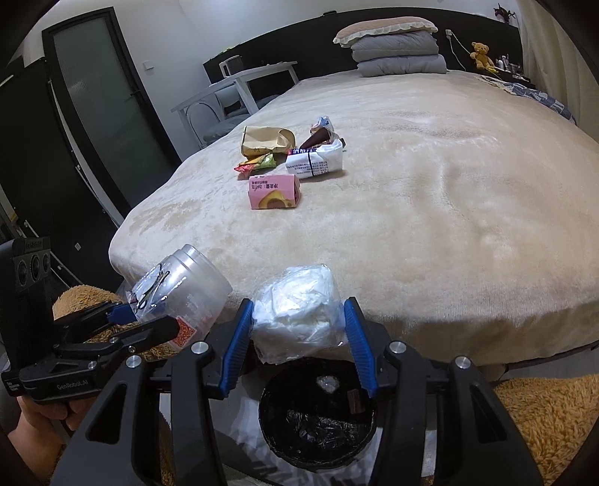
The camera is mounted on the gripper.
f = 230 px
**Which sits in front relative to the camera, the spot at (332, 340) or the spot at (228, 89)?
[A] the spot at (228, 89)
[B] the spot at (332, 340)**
[B] the spot at (332, 340)

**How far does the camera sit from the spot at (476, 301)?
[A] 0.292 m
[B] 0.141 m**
[B] 0.141 m

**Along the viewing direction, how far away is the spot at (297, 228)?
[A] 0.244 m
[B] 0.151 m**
[A] 0.244 m

